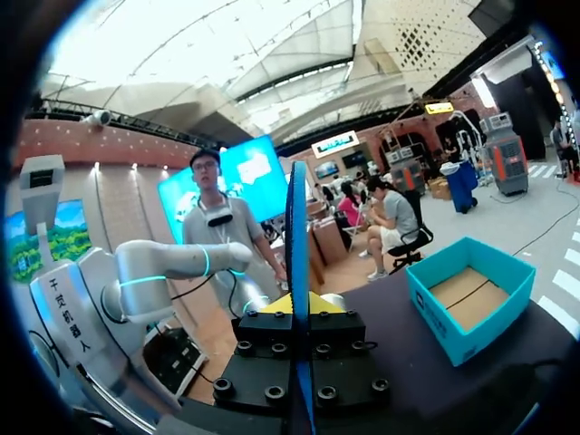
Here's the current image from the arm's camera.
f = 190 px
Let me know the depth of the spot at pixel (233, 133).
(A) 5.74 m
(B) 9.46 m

(A) 5.74 m

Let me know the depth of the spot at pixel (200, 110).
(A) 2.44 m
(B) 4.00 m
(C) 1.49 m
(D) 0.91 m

(B) 4.00 m

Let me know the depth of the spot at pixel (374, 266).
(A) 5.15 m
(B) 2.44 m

(B) 2.44 m

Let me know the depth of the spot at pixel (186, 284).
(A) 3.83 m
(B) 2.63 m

(B) 2.63 m

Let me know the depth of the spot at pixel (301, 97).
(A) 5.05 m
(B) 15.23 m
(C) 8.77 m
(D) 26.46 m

(A) 5.05 m

